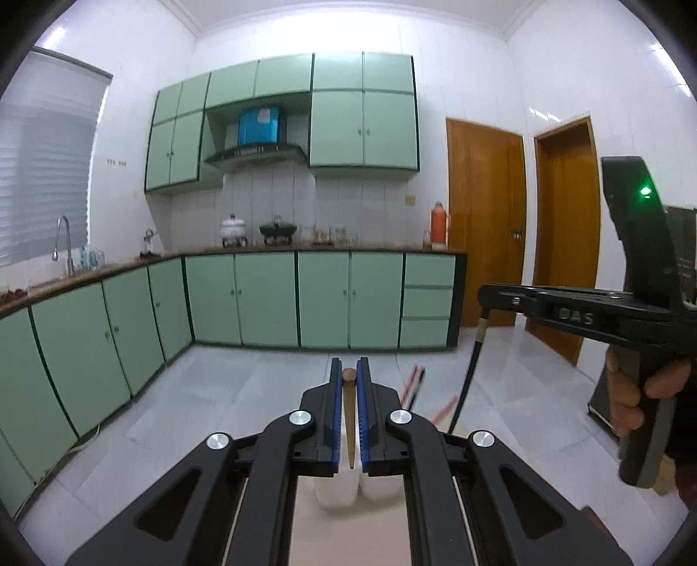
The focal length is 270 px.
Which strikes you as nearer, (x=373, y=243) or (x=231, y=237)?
(x=231, y=237)

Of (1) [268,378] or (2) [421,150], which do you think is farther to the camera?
(2) [421,150]

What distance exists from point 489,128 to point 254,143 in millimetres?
2177

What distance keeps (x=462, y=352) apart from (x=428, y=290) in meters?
0.62

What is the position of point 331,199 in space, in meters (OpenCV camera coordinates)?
(-0.144, -0.842, 2.205)

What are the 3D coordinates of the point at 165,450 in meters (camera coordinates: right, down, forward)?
(-0.852, 0.718, 0.875)

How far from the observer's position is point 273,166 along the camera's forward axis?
2.13 m

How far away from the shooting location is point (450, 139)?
6.678 feet

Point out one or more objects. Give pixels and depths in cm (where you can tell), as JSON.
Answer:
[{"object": "white two-compartment holder", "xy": [337, 490], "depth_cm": 31.7}, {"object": "beige table", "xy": [348, 535]}, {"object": "wooden chopstick", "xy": [349, 418]}]

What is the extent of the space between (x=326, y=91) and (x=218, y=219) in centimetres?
150.0

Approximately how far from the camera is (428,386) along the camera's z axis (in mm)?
1532

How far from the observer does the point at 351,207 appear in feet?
7.29

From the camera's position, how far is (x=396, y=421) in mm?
77

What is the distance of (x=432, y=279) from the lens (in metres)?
1.81

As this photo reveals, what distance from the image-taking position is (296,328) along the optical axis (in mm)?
1933

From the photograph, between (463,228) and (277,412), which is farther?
(463,228)

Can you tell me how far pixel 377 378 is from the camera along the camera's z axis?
1650 millimetres

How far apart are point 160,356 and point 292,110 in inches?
87.60
